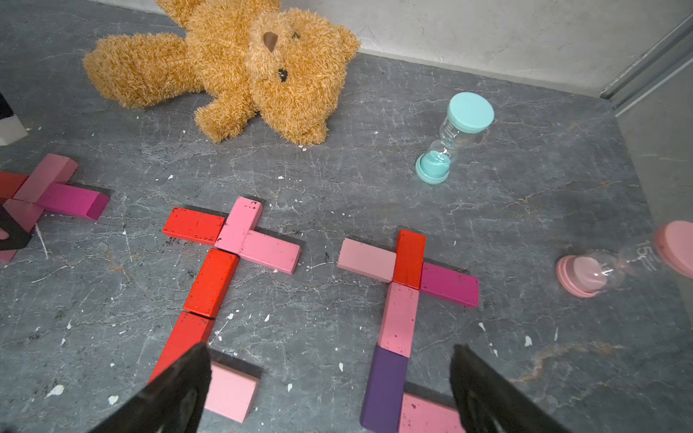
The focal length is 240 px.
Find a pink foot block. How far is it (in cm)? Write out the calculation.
Pixel: (369, 260)
Opposite edges: (340, 252), (394, 268)
Apparent size = sqrt((394 - 340)**2 + (268 - 252)**2) = 56 px
True size ~ 6.0 cm
Distance from the camera = focal length * true size / apparent size = 240 * 6.0 / 56 = 25.7 cm
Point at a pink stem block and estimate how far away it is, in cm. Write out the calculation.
Pixel: (63, 199)
Opposite edges: (69, 214), (75, 187)
Apparent size = sqrt((75 - 69)**2 + (214 - 187)**2) = 28 px
True size ~ 3.1 cm
Distance from the camera = focal length * true size / apparent size = 240 * 3.1 / 28 = 26.6 cm
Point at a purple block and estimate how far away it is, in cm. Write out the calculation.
Pixel: (381, 409)
Opposite edges: (366, 387), (403, 394)
Apparent size = sqrt((403 - 366)**2 + (394 - 387)**2) = 38 px
True size ~ 3.3 cm
Distance from the camera = focal length * true size / apparent size = 240 * 3.3 / 38 = 20.8 cm
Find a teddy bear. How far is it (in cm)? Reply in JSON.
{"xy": [268, 59], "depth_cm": 26.0}
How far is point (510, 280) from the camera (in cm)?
27.4
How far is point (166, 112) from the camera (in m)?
0.345
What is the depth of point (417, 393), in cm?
22.8
